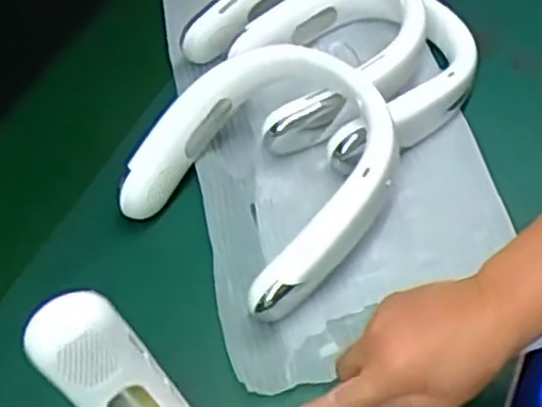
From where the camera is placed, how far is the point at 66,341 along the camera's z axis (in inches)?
16.02

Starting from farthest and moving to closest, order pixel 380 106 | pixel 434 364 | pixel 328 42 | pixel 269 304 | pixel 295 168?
1. pixel 328 42
2. pixel 295 168
3. pixel 380 106
4. pixel 269 304
5. pixel 434 364

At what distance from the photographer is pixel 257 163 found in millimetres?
688

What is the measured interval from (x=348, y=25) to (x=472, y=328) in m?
0.441

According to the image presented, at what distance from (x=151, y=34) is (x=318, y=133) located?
343 millimetres

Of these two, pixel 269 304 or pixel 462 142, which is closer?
pixel 269 304

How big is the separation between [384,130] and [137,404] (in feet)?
0.925

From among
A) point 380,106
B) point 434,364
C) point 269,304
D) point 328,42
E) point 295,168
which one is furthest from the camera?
point 328,42

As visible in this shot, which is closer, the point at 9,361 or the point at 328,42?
the point at 9,361

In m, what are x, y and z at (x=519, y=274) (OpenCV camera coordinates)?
(0.145, 0.041, 0.450)

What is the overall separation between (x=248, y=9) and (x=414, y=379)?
0.435 meters

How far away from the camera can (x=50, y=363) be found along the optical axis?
410 mm

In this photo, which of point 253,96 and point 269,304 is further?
point 253,96

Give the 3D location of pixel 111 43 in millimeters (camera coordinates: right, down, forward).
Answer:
(-188, -189, 897)

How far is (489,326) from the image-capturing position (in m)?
0.449

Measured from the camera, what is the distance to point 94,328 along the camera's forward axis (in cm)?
41.8

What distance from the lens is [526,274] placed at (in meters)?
0.450

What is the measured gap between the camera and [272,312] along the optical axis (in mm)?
580

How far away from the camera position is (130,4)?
2.951ft

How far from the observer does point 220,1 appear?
72.7 centimetres

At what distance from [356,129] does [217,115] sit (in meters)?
0.119

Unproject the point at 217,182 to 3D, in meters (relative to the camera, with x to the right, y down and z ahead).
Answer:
(-0.047, -0.018, 0.667)

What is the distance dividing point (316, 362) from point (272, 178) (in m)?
0.179
